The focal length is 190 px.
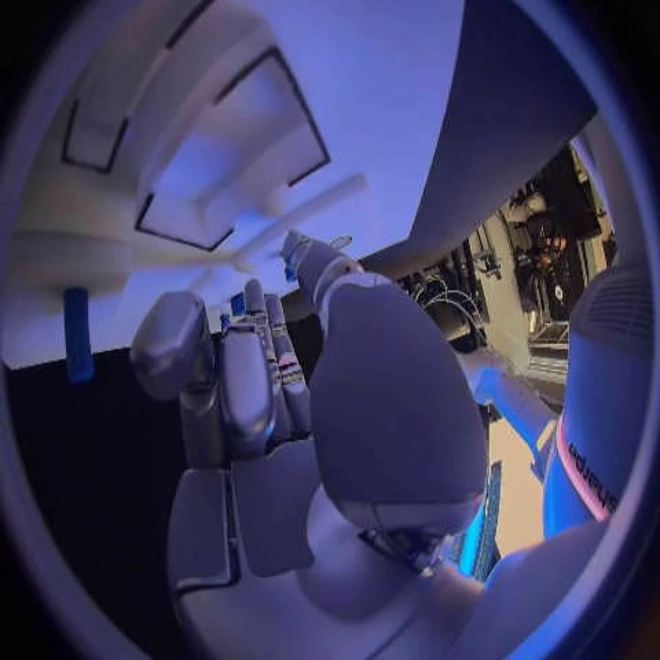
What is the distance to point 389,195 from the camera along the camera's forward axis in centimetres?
12.7

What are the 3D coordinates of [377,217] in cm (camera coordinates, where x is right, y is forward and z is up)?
(4.7, 15.5, 8.1)

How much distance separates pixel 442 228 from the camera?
24.2 cm

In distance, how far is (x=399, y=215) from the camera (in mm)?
164

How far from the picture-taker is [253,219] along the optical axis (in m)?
0.102

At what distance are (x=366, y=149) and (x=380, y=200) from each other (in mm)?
56

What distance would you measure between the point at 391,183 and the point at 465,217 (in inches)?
8.15

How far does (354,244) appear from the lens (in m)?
0.191

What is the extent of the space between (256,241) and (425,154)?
12.6 cm

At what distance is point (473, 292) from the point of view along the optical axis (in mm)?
496

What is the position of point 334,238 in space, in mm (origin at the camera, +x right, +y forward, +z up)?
(8, 160, 65)

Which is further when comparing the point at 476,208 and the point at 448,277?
the point at 448,277

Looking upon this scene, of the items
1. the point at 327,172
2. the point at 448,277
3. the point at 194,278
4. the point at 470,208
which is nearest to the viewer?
the point at 327,172

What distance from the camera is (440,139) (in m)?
0.078

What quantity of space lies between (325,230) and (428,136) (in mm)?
92

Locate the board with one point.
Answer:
[373,83]

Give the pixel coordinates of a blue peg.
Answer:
(77,336)

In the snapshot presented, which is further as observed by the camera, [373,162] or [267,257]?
[267,257]

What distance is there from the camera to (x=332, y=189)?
10.2 centimetres
